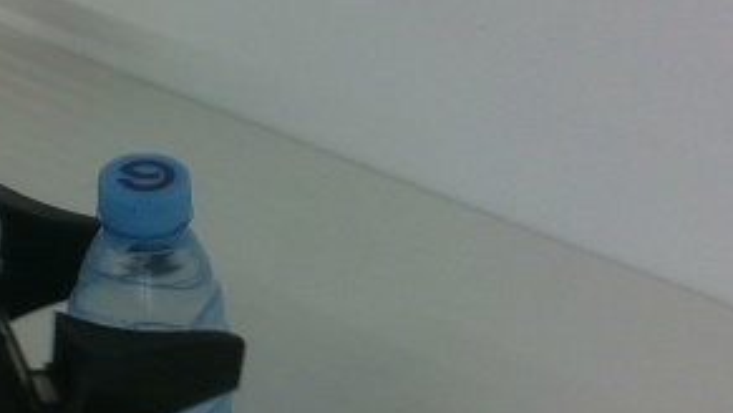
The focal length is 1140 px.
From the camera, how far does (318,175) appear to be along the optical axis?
0.687 m

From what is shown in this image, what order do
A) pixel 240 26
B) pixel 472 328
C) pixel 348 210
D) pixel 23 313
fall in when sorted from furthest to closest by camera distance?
pixel 240 26 → pixel 348 210 → pixel 472 328 → pixel 23 313

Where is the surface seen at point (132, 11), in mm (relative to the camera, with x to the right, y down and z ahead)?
(-155, -129, 748)

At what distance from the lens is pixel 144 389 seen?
1.173 ft

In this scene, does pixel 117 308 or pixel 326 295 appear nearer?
pixel 117 308

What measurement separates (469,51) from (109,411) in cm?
33.8

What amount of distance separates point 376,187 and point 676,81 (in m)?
0.183

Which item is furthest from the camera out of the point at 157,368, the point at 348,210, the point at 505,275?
the point at 348,210

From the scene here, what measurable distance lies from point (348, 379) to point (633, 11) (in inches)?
8.72

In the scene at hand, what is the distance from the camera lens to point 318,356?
55.4 cm

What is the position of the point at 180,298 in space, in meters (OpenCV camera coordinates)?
(-0.061, 0.030, 0.371)

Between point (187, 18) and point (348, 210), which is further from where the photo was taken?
point (187, 18)

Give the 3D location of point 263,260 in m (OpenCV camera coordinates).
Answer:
(-0.056, 0.029, 0.613)

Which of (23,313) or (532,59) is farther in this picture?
(532,59)

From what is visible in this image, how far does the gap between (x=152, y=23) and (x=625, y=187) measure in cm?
32.2

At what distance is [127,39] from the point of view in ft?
2.490

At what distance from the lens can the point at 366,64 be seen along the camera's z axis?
0.666 meters

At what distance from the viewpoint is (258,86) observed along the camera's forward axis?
719 mm

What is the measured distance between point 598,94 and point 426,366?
16.5 cm

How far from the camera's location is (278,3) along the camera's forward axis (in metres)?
0.680

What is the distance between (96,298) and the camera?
367 mm

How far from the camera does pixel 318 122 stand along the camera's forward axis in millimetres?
707
